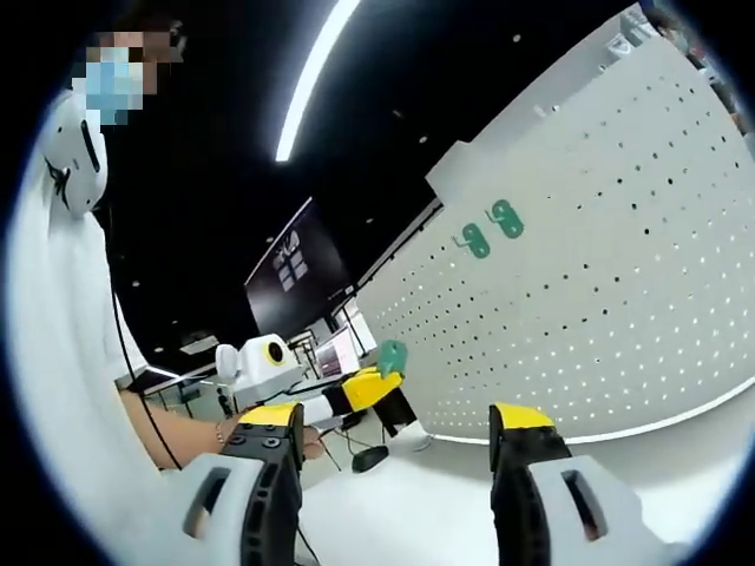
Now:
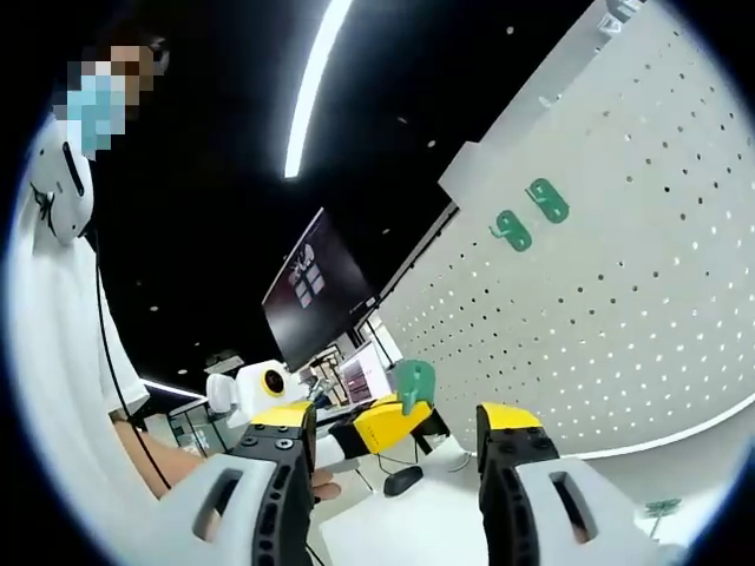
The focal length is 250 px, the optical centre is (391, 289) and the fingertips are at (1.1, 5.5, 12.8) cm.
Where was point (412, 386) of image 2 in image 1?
[389, 358]
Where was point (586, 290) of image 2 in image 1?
[552, 288]
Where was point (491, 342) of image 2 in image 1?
[456, 332]
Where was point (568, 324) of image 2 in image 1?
[534, 318]
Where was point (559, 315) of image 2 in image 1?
[526, 309]
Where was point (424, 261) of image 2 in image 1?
[404, 253]
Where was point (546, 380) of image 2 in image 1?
[510, 367]
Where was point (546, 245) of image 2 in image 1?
[504, 255]
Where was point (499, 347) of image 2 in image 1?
[464, 336]
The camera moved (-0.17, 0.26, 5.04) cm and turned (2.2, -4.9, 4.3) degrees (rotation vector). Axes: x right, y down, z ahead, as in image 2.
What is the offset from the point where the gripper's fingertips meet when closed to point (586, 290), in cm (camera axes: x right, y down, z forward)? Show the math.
In image 1: (552, 288)
Lens distortion: too large to triangulate
Estimated depth ≈ 18.1 cm
Right of the camera ≈ 18.2 cm
Down from the camera ≈ 0.1 cm
From the fingertips = (right, down, depth) − fingertips = (18.2, 0.1, 18.1) − (1.1, 5.5, 12.8) = (17.1, -5.4, 5.3) cm
Would the fingertips close on that exact spot? no
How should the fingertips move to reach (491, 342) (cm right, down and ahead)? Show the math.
In image 1: (456, 332)
Lens distortion: too large to triangulate
Estimated depth ≈ 30.1 cm
Right of the camera ≈ 12.9 cm
Down from the camera ≈ 6.9 cm
From the fingertips = (right, down, depth) − fingertips = (12.9, 6.9, 30.1) − (1.1, 5.5, 12.8) = (11.8, 1.4, 17.3) cm
Would the fingertips close on that exact spot? no
